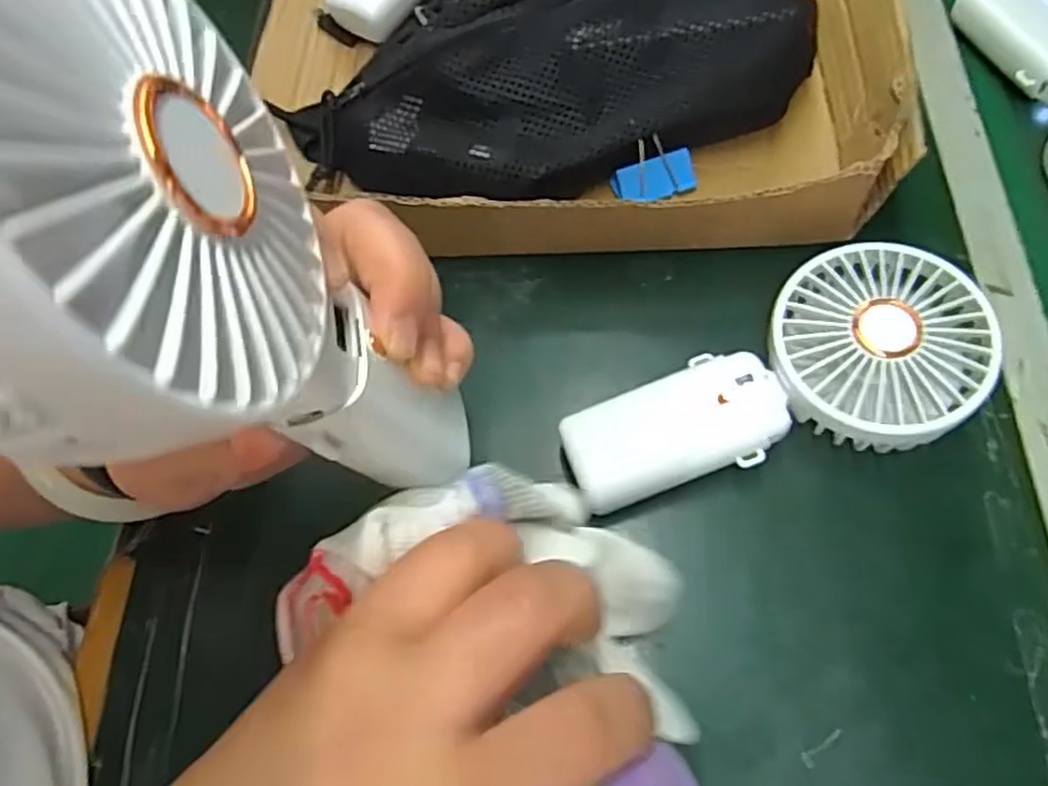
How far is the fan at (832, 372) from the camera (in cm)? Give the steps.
Edges: (561, 424), (1002, 330)
Actual size ≈ 19.4 cm
Apparent size = sqrt((1002 - 561)^2 + (424 - 330)^2) = 451 px
Focal length ≈ 720 px
Depth = focal length * actual size / apparent size = 720 * 19.4 / 451 = 31.0 cm
